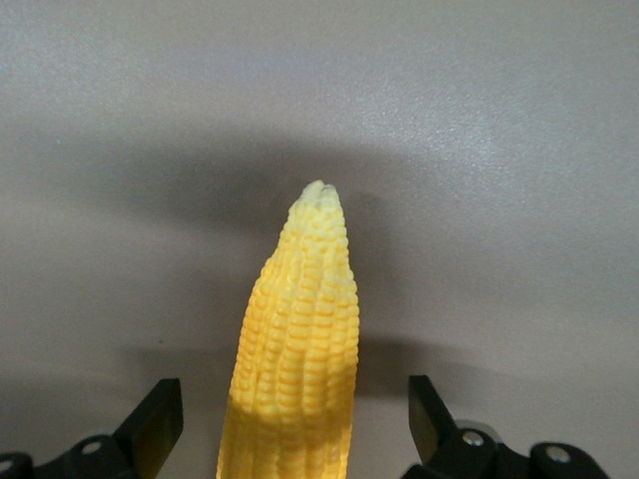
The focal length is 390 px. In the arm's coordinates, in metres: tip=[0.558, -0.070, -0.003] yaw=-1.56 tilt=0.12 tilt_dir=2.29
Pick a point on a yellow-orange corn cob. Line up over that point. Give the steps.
Yellow-orange corn cob: pixel (290, 409)
Going straight down, the gripper lands at: (296, 381)
Gap right in the image ≈ 0.004 m
Gap up in the image ≈ 0.014 m (measured parallel to the ground, though from here the point appears below the landing spot)
Image right, in the arm's axes = (cos(yaw), sin(yaw)) = (cos(-1.56), sin(-1.56)) = (0.011, -1.000)
Image up, in the arm's axes = (-sin(yaw), cos(yaw)) = (1.000, 0.011)
Move = gap right · image right + gap up · image up = 0.004 · (0.011, -1.000) + 0.014 · (1.000, 0.011) = (0.014, -0.004) m
New position = tip + move = (0.558, -0.070) + (0.014, -0.004) = (0.572, -0.074) m
Distance to move = √(0.014² + (-0.004)²) = 0.015 m
Lined up before moving (within 0.02 m)? 0.015 < 0.02, so yes
